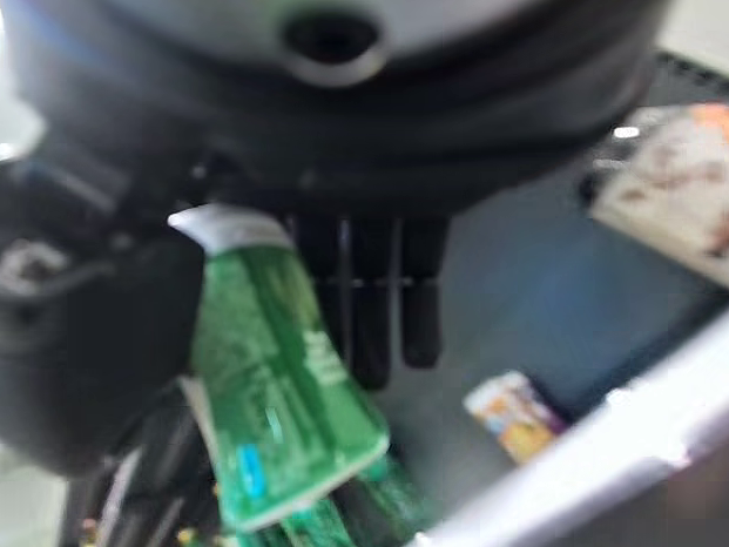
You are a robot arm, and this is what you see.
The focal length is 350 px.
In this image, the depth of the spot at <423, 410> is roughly 42.1 cm.
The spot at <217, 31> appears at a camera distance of 4.3 cm.
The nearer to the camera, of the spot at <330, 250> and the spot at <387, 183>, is the spot at <387, 183>.
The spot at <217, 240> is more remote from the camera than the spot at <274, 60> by 3.5 cm.
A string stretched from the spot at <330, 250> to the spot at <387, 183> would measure 5.0 cm.
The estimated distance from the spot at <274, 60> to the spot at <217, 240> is 4.6 cm.
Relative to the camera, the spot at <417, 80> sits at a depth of 5.0 cm.
